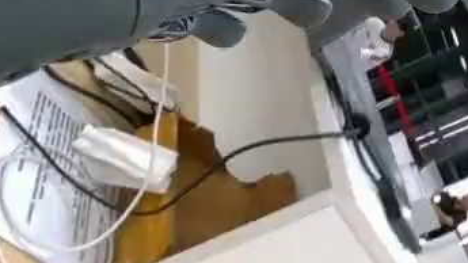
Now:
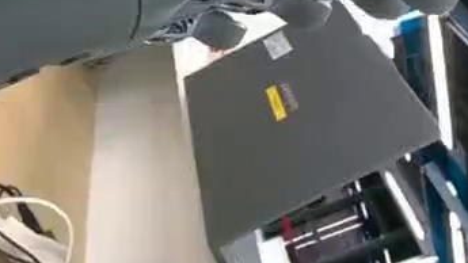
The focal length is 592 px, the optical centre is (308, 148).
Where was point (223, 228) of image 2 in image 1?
[325, 32]
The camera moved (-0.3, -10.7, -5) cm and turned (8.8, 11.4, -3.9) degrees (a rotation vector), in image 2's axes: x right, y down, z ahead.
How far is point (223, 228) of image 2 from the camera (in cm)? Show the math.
Match in image 1: (325, 32)
Lens distortion: small
Corrected for the turn = (325, 32) rotated by (-8.8, -11.4, 3.9) degrees = (212, 121)
Parallax in y = 121 - 228 = -107 px
Pixels from centre = 121 - 148 = -27 px
Depth = (focal length * move down - pixels from centre * move ahead) / parallax = (592 * (-10.7) - (-27) * (-5)) / (-107) = (-6334.4 - 135) / (-107) = -6469.4 / (-107) = 60.5 cm
